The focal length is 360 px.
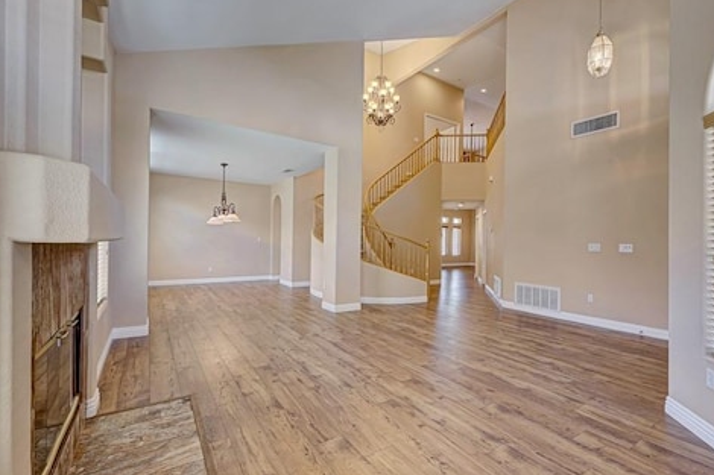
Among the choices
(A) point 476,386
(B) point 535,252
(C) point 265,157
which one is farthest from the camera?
(C) point 265,157

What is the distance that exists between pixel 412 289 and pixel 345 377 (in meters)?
4.27

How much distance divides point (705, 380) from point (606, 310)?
3280 millimetres

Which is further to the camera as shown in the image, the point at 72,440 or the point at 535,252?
the point at 535,252

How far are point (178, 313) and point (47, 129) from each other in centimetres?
584

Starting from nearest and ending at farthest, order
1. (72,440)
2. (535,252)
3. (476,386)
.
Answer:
(72,440) < (476,386) < (535,252)

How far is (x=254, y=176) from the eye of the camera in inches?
381

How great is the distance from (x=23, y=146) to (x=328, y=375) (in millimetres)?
2914

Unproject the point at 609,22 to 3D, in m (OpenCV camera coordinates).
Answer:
(3.84, -3.25, 5.21)

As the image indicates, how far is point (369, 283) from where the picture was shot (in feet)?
24.3

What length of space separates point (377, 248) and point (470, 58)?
581 cm

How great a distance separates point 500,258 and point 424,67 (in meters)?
6.15

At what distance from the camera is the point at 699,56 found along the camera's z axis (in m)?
2.31

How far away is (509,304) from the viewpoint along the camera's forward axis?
6531 millimetres

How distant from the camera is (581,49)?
5597 millimetres

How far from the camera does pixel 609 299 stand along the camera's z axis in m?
5.09

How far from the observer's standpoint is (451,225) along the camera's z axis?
15378 mm

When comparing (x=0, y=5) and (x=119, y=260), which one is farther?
(x=119, y=260)

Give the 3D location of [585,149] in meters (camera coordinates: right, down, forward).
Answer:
(3.65, -1.39, 5.46)

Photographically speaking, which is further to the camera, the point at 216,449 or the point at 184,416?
the point at 184,416

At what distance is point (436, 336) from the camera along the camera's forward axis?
4.88 meters

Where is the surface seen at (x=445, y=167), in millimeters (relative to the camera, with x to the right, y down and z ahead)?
(2524, -1920, 9898)

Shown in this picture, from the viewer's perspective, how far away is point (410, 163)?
10.6 meters
